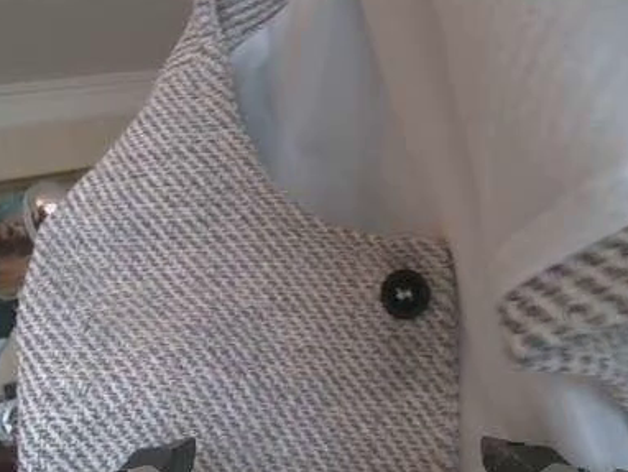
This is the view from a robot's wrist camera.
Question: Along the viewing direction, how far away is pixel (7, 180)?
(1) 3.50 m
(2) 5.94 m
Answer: (1) 3.50 m

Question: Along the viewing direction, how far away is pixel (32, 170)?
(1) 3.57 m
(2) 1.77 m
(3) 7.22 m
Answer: (1) 3.57 m

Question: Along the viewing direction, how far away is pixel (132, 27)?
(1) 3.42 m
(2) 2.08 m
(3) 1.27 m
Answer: (1) 3.42 m

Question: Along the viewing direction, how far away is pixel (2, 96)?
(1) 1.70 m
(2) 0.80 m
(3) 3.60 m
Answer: (3) 3.60 m

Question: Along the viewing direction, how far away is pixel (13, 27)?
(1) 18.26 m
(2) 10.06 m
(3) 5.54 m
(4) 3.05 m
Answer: (4) 3.05 m

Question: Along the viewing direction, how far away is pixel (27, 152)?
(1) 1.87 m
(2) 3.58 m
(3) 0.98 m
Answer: (2) 3.58 m

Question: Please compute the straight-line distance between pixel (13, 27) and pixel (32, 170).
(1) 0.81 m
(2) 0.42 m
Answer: (1) 0.81 m

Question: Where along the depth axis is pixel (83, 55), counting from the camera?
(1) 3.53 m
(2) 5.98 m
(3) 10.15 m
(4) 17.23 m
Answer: (1) 3.53 m

